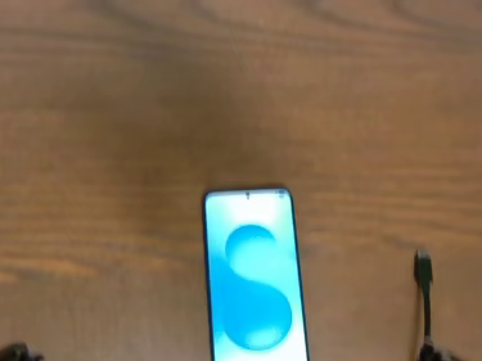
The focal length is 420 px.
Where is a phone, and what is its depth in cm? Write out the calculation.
Pixel: (249, 229)
Edge pixels: (208, 294), (301, 285)
Size in the image = sqrt((301 - 208)^2 + (294 - 285)^2) = 93 px
Real size ≈ 7.5 cm
Depth = focal length * real size / size in the image = 420 * 7.5 / 93 = 33.9 cm
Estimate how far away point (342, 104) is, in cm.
38.5
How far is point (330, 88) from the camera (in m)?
0.387
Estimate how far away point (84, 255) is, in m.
0.333
